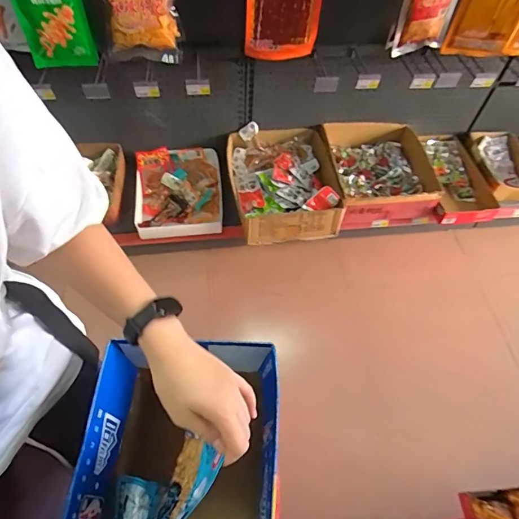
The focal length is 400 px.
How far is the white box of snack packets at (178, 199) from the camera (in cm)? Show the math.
Edge pixels: (178, 149), (178, 237)
Physical size ≈ 30.1 cm
Size in pixels = 237 − 149 = 88 px
Distance from the camera = focal length × physical size ÷ size in pixels = 400 × 30.1 ÷ 88 = 136.8 cm
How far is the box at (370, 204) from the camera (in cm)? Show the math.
Edge pixels: (320, 126), (430, 217)
Physical size ≈ 50.3 cm
Size in pixels = √((430 − 320)² + (217 − 126)²) = 143 px
Distance from the camera = focal length × physical size ÷ size in pixels = 400 × 50.3 ÷ 143 = 140.7 cm
